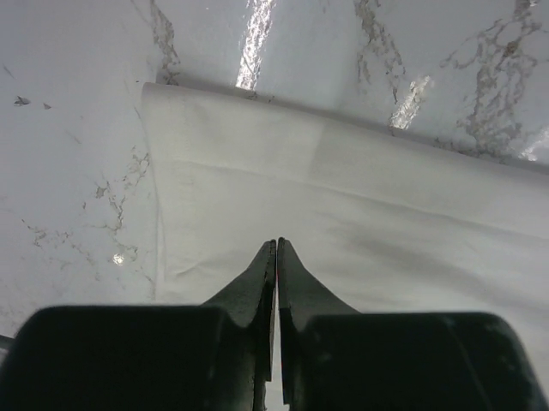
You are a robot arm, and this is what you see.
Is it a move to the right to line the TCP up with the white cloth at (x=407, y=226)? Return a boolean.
True

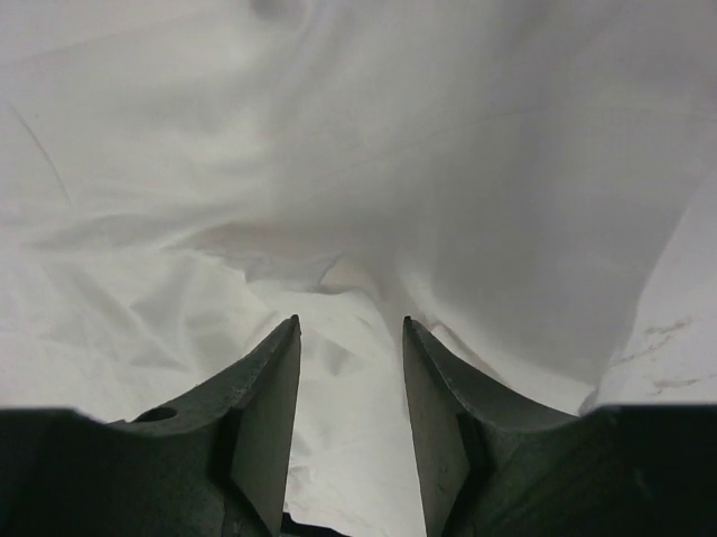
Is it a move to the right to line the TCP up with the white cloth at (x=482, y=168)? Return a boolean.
True

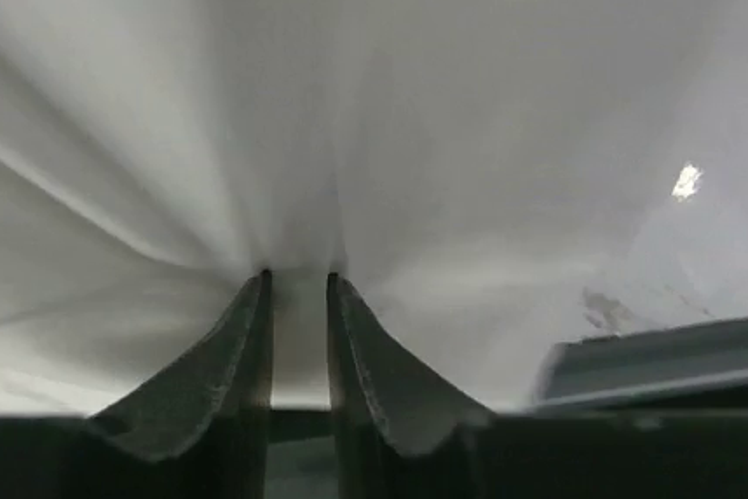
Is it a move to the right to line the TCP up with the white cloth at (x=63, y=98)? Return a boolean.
False

